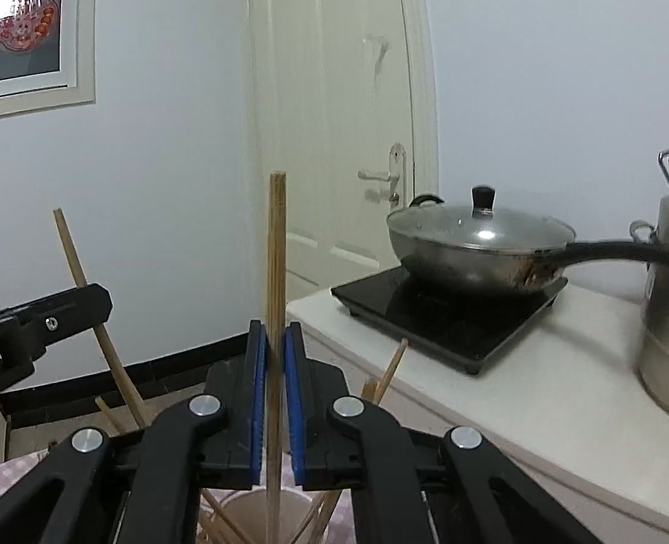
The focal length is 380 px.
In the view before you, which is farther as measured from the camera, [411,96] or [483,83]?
[411,96]

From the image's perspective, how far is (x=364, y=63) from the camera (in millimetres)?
978

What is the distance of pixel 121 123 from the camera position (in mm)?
1241

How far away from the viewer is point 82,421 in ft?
4.16

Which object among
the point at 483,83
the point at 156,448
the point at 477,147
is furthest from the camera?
the point at 477,147

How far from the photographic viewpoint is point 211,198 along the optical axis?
5.126ft

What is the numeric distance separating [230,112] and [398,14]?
36.51 inches

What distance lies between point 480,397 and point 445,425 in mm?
51

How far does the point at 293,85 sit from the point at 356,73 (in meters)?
0.34

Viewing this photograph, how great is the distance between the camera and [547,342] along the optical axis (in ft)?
1.62

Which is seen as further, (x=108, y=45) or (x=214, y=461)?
(x=108, y=45)

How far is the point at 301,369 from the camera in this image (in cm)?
9.8

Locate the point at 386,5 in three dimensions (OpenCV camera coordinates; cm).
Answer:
(17.3, -71.0, 84.5)

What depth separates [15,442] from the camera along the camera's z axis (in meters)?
1.04

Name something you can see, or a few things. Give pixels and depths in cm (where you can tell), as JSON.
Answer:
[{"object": "black hob", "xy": [446, 323], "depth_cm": 48.9}, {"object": "lidded wok", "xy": [477, 243]}, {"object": "white counter", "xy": [520, 409], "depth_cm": 37.2}]

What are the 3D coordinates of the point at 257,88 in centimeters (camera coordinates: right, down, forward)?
(-30.6, -77.3, 144.8)

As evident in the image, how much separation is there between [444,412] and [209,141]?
1454 mm

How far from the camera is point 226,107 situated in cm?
148.6
